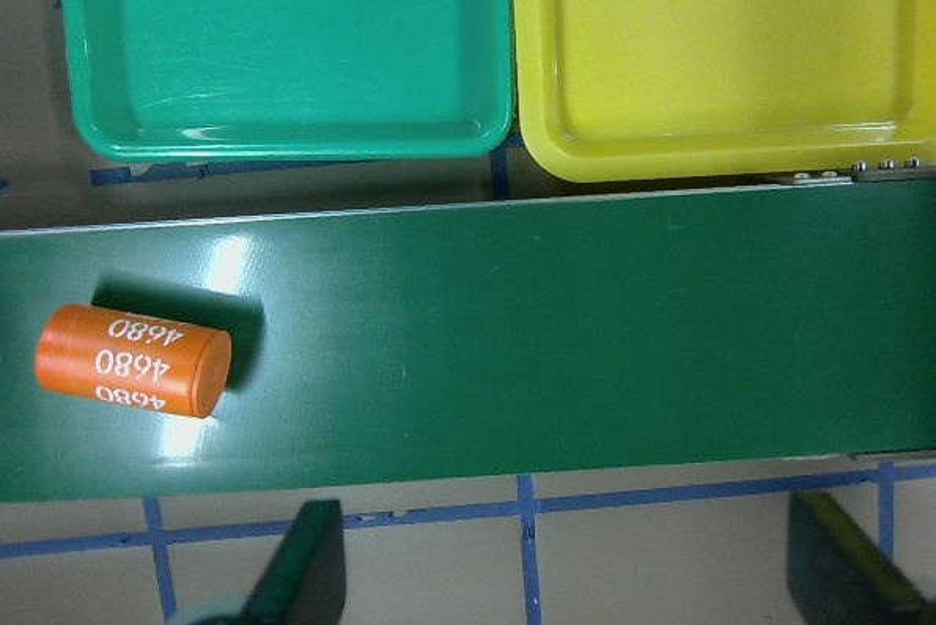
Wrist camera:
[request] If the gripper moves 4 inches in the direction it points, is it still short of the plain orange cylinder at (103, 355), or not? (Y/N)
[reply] Y.
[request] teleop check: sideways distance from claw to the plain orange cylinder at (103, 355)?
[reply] 8.6 inches to the left.
